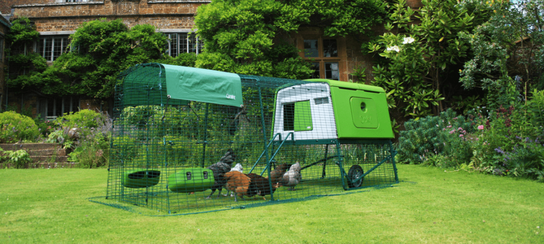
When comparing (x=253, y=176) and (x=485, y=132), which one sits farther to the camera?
(x=485, y=132)

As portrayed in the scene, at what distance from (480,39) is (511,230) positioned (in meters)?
7.48

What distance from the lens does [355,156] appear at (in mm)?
7598

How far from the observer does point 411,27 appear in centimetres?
1092

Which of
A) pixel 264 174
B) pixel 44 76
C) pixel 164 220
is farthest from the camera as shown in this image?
pixel 44 76

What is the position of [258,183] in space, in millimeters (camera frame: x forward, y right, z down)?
(4656, -176, 807)

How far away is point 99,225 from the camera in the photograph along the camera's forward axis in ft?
10.8

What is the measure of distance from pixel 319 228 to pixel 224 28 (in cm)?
912

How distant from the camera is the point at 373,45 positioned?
11.6 m

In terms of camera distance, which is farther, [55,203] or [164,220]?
[55,203]

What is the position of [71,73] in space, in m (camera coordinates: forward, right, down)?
(15.46, -8.71, -2.13)

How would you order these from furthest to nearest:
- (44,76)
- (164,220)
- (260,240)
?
(44,76), (164,220), (260,240)

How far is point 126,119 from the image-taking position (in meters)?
4.93

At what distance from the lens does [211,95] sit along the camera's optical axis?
4.19 meters

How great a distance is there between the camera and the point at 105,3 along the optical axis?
647 inches

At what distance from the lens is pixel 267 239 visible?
2.84 m

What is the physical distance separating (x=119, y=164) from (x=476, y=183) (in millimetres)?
5445

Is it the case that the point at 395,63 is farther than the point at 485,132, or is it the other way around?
the point at 395,63

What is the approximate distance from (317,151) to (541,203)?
3.26m

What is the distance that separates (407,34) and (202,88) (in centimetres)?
929

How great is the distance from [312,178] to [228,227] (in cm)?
373

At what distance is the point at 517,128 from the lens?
6.24 metres

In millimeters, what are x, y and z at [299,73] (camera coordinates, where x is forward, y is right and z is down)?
(10984, 841, -1496)
